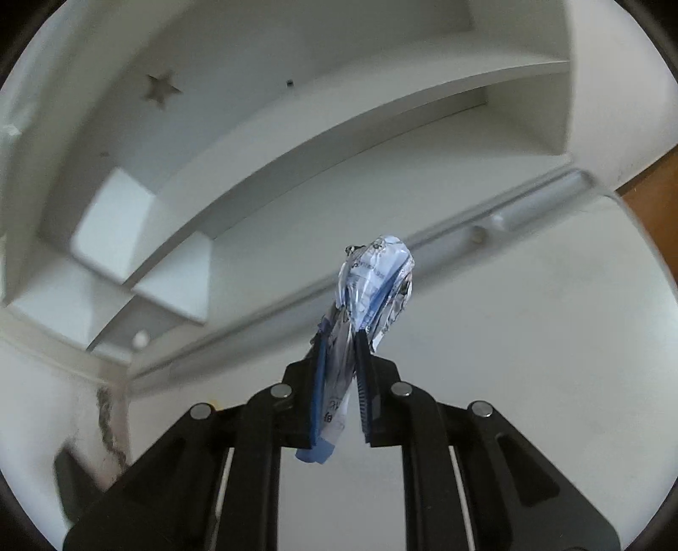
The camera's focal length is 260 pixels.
[request] What's the depth of the point at x=530, y=202 in this frame? I need it in cm. Answer in JSON.
[reply] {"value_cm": 19.9}
[request] Estimate the true distance between the pencil groove located at x=487, y=224 and the crumpled blue-and-silver wrapper located at x=373, y=288. I need it in cm. Answer in JSON.
[reply] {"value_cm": 15.1}
[request] what is distance between the point at x=408, y=211 and the point at x=156, y=241
I need it in cm. Answer in JSON.
[reply] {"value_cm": 25.3}
[request] How far back from the lens is the pencil groove located at x=487, y=224? I need it in cm. Answer in JSON.
[reply] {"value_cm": 21.2}
[request] The point at x=287, y=73 — depth? I need it in cm. Answer in JSON.
[reply] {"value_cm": 20.5}
[request] From where this photo was taken, how far away is the crumpled blue-and-silver wrapper located at x=373, y=288? I need it in cm. Answer in JSON.
[reply] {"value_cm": 14.0}
[request] I want the one farther from the camera, the point at x=156, y=241 or the point at x=225, y=416. Answer in JSON.
[reply] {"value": "point at x=156, y=241"}
